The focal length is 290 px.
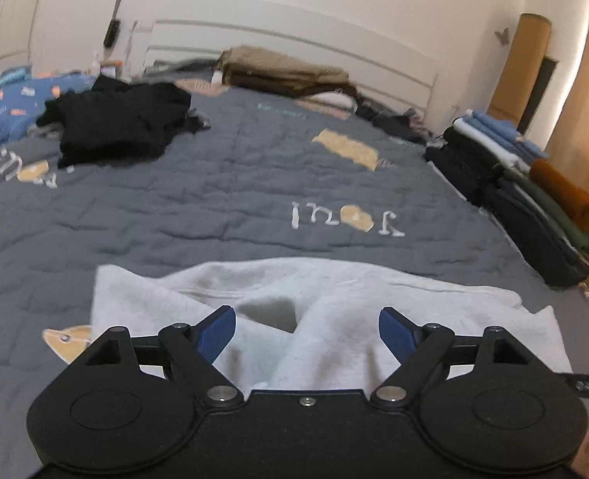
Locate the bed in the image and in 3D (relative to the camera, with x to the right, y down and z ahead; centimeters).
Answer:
(222,187), at (-10.7, -7.8, 41.5)

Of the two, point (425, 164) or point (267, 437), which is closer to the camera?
point (267, 437)

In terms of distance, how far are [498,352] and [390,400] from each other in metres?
0.055

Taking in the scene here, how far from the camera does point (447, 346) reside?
0.265 feet

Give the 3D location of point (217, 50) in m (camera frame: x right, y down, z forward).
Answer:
(-0.420, -1.000, 1.258)

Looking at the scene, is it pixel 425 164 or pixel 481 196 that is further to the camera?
pixel 425 164

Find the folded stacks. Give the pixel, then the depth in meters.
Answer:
(531,187), 0.533 meters

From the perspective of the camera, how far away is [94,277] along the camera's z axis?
0.222m

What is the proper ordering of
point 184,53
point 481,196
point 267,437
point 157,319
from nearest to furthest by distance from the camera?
point 267,437 < point 157,319 < point 481,196 < point 184,53

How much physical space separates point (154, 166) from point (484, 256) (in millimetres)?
597

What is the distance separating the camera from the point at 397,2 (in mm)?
1196

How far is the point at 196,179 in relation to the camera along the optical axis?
412mm

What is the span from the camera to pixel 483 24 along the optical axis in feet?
4.079

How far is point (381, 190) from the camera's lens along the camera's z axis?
0.568 metres

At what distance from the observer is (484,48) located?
1.355 meters

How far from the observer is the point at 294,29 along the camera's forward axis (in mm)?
1248

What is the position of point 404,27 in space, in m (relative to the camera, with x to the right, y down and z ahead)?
(0.643, -1.278, 1.293)

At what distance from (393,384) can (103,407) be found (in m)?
0.072

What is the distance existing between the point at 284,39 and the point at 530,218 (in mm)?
1415
